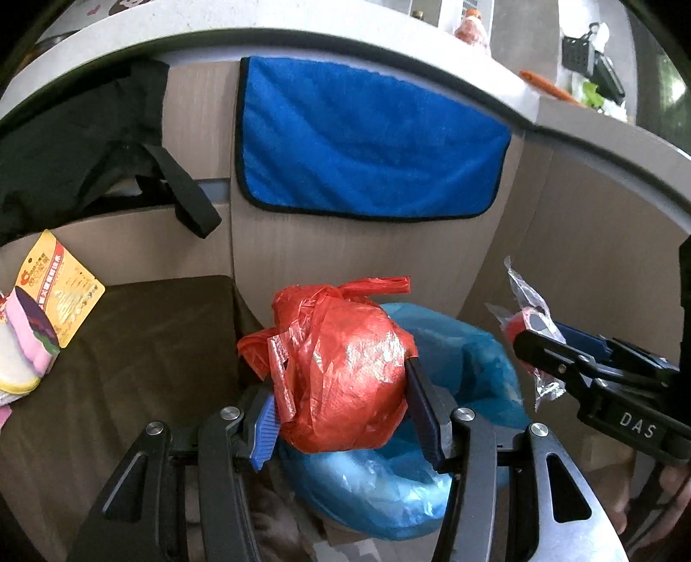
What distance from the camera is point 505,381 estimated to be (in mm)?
228

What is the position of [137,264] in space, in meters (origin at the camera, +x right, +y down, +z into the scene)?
(-0.256, -0.034, 0.250)

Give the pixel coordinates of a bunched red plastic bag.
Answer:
(346, 368)

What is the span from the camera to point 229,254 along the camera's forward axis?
0.29m

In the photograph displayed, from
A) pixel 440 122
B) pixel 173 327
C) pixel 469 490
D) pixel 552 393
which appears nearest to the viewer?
pixel 469 490

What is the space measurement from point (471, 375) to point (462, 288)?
240 mm

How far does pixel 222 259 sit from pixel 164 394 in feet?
0.57

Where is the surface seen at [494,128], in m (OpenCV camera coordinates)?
(0.206, -0.227, 0.275)

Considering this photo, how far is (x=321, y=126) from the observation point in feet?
0.73

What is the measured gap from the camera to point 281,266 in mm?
321

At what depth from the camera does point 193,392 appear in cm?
17.7

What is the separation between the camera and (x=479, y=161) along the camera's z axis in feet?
0.98

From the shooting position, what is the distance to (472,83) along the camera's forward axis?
0.22 metres

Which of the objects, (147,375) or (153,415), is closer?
(153,415)

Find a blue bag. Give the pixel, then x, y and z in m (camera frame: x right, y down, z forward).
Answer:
[465, 346], at (0.138, 0.062, 0.280)

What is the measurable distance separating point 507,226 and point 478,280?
119mm

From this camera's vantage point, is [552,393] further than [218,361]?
No

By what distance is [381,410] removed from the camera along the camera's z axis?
10.1 cm

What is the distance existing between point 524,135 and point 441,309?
0.36 metres
